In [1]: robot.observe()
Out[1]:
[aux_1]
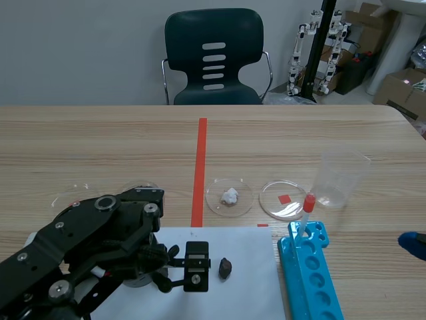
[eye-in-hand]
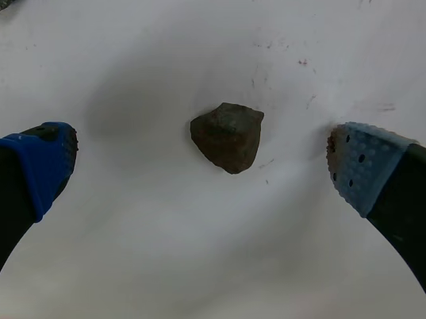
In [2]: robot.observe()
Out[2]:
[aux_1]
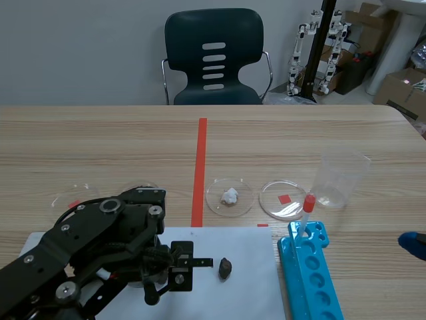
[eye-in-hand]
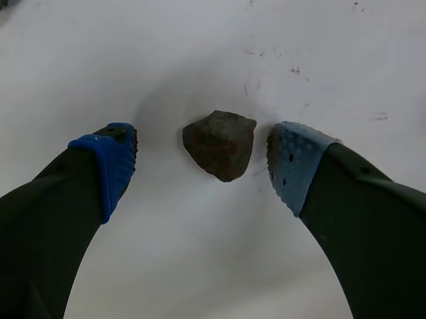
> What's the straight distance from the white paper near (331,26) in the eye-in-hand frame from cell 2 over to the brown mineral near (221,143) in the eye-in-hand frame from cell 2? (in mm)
53 millimeters
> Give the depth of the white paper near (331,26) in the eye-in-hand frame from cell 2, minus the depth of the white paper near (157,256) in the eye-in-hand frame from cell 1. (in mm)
-48 millimeters
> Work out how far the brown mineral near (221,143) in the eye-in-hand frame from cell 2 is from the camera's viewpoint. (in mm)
100 millimeters
